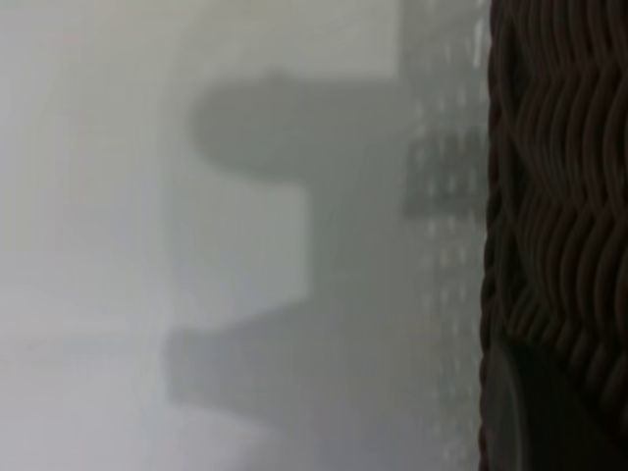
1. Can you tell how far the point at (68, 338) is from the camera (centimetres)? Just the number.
21.1
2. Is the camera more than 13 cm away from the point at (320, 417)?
yes
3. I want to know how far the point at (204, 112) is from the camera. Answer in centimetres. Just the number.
19.9
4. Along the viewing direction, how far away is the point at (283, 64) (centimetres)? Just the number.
19.7
